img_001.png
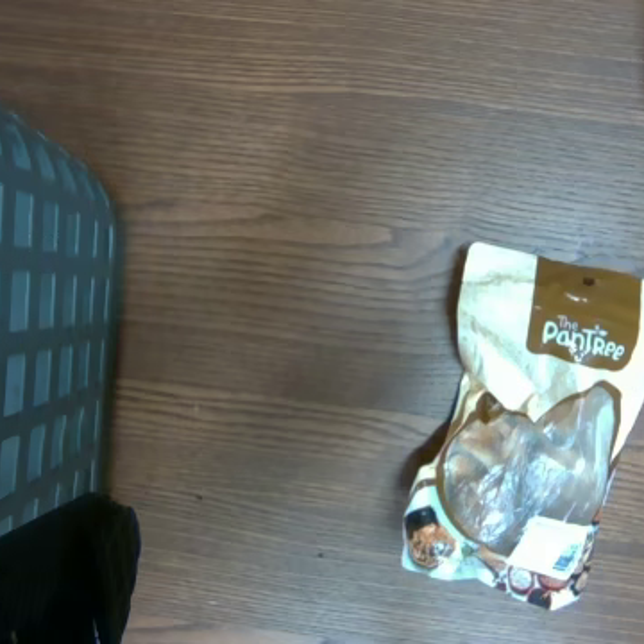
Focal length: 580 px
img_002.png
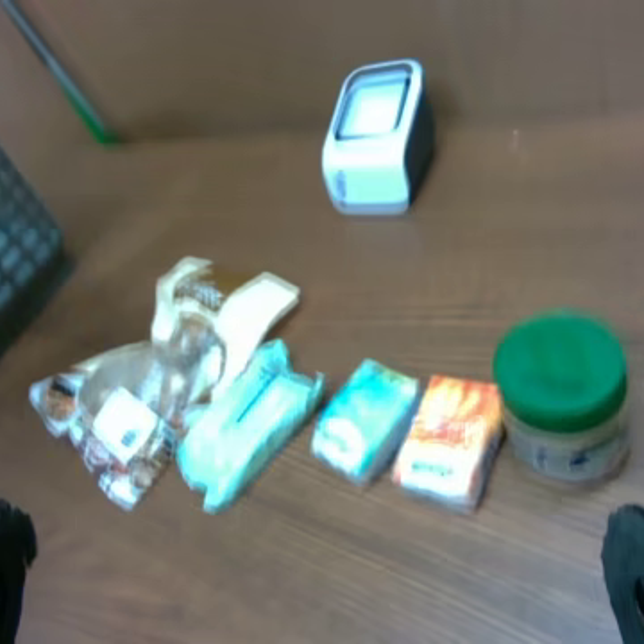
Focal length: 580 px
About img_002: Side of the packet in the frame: right.
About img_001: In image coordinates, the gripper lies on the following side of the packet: left.
